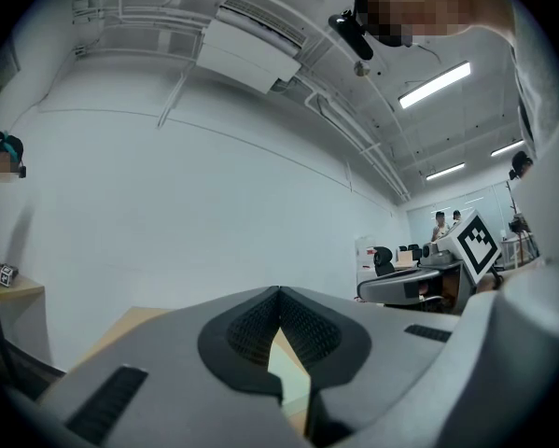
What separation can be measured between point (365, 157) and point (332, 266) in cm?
212.7

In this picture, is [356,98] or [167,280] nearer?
[167,280]

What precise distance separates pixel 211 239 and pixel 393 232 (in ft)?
14.577

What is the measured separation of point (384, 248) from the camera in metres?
1.210

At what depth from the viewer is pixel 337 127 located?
5.531 ft

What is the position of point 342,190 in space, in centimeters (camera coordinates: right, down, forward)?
(100.4, -51.9, 208.0)

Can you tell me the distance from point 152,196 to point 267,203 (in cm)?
89.5

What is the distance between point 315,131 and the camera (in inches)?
81.53

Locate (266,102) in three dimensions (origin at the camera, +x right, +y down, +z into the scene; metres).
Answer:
(-0.182, -1.684, 1.562)

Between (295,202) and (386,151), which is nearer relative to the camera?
(295,202)

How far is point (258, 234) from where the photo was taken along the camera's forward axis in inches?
44.78

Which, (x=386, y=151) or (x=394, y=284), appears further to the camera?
(x=386, y=151)

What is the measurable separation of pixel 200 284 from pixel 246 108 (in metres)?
1.839

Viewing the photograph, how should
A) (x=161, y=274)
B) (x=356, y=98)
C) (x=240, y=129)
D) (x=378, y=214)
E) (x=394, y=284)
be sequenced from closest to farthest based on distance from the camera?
(x=394, y=284)
(x=161, y=274)
(x=240, y=129)
(x=356, y=98)
(x=378, y=214)

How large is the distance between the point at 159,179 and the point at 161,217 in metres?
0.279

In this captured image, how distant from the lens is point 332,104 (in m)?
1.338

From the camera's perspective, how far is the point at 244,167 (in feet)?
3.879

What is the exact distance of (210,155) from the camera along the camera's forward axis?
1.022 meters

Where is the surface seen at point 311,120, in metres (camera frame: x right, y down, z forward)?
(0.556, -1.795, 2.077)

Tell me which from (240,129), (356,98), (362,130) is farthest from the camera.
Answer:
(356,98)

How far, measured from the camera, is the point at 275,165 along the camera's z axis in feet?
4.574

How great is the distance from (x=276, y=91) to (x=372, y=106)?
2.206 metres

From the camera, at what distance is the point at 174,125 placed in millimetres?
872
